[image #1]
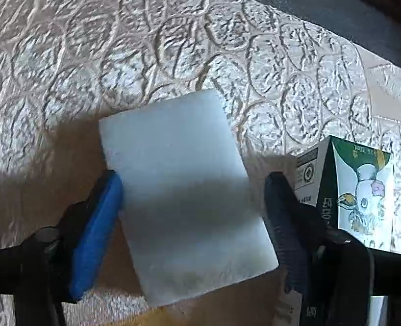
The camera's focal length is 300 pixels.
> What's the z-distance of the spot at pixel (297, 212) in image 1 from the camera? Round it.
About 9 centimetres
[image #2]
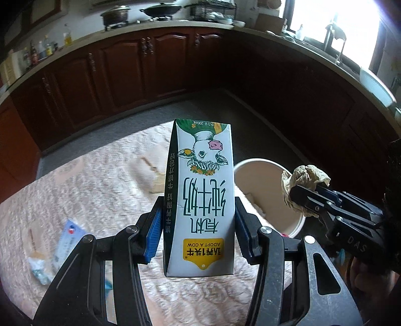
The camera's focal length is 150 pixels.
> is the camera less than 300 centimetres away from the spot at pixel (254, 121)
Yep
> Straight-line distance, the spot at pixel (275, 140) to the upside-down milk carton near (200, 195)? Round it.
About 130 centimetres
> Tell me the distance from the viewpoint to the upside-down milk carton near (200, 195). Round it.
About 10 centimetres
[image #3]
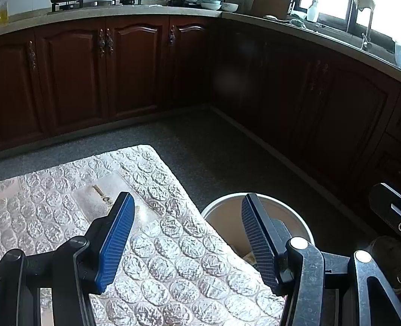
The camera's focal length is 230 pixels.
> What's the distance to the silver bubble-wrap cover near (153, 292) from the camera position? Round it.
About 26 centimetres
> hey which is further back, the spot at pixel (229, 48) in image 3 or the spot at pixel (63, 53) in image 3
The spot at pixel (229, 48) in image 3
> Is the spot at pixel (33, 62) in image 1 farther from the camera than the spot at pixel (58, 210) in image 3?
Nope
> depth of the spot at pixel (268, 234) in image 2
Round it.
About 7 centimetres
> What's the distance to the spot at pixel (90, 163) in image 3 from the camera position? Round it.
About 42 centimetres
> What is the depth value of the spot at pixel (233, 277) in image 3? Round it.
About 26 centimetres
